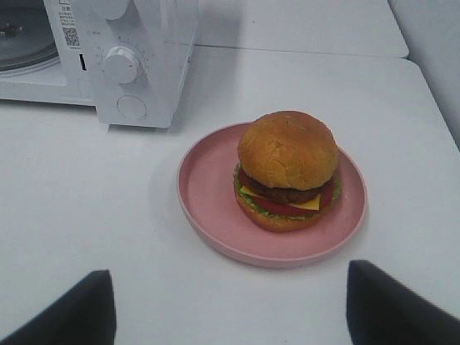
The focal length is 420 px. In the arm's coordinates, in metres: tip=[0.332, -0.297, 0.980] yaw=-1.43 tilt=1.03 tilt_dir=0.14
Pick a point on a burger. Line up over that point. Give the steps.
Burger: pixel (287, 171)
Going straight down, the gripper lands: below the picture
Offset right in the picture ≈ 0.065 m
Offset up in the picture ≈ 0.204 m
Picture right, in the arm's axes = (cos(yaw), sin(yaw)) = (cos(-1.43), sin(-1.43)) = (0.140, -0.990)
Picture up, in the arm's axes = (-sin(yaw), cos(yaw)) = (0.990, 0.140)
Move = offset right × picture right + offset up × picture up = 0.065 × (0.140, -0.990) + 0.204 × (0.990, 0.140) = (0.211, -0.036) m
Goal = tip + move = (0.332, -0.297) + (0.211, -0.036) = (0.543, -0.333) m
Distance to move = √(0.211² + (-0.036)²) = 0.214 m
Lined up already (within 0.02 m)? 0.214 ≥ 0.02, so no
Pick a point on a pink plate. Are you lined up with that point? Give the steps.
Pink plate: pixel (204, 187)
Going straight down, the gripper lands: below the picture
Offset right in the picture ≈ -0.016 m
Offset up in the picture ≈ 0.245 m
Picture right, in the arm's axes = (cos(yaw), sin(yaw)) = (cos(-1.43), sin(-1.43)) = (0.140, -0.990)
Picture up, in the arm's axes = (-sin(yaw), cos(yaw)) = (0.990, 0.140)
Move = offset right × picture right + offset up × picture up = -0.016 × (0.140, -0.990) + 0.245 × (0.990, 0.140) = (0.240, 0.050) m
Goal = tip + move = (0.332, -0.297) + (0.240, 0.050) = (0.572, -0.247) m
Distance to move = √(0.240² + 0.050²) = 0.245 m
Lined up (within 0.02 m)? 0.245 ≥ 0.02, so no
